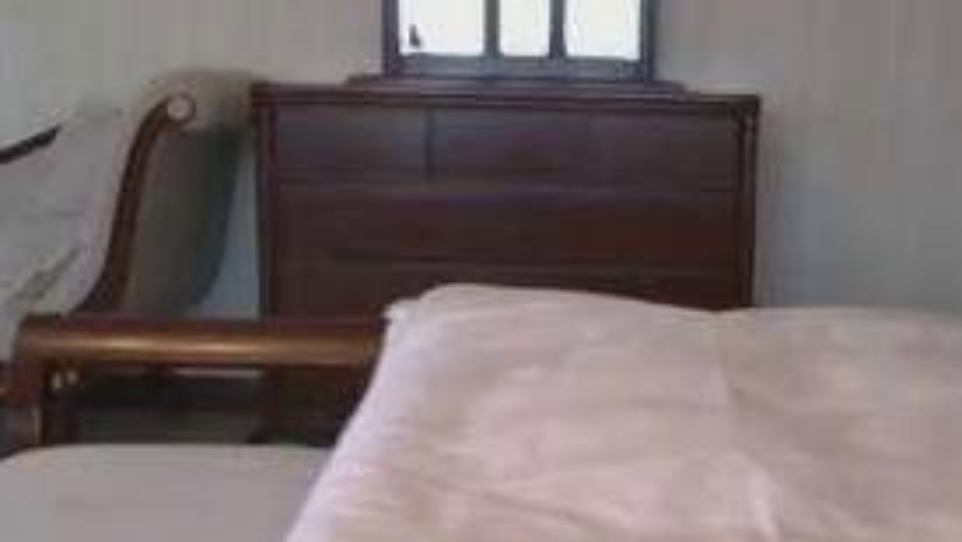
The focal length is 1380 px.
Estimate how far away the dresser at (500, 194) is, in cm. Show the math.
True span: about 113.4 cm
Edge pixels: (259, 201), (752, 188)
Apparent span = sqrt((752 - 259)^2 + (201 - 188)^2) = 493 px
Distance = focal length * true span / apparent span = 1380 * 113.4 / 493 = 317.4 cm
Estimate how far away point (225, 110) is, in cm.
300.1
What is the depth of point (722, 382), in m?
1.206
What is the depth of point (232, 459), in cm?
160.3
